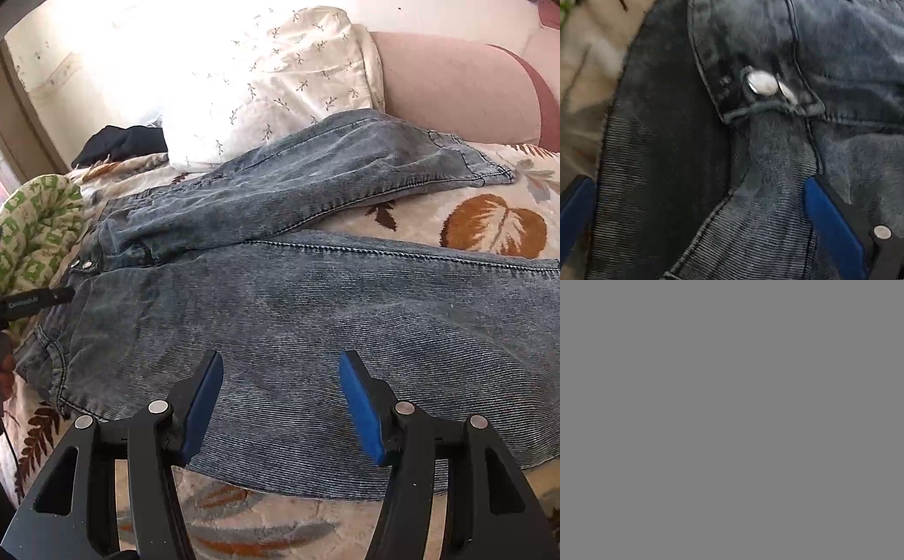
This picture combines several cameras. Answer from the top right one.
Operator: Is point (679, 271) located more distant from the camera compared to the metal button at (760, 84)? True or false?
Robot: false
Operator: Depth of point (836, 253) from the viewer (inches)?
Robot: roughly 3.2 inches
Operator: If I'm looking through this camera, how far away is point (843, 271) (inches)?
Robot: roughly 2.9 inches
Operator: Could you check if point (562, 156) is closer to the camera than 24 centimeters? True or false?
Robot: true
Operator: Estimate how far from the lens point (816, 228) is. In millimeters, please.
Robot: roughly 96 millimeters
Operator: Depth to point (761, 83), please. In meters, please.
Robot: roughly 0.116 meters
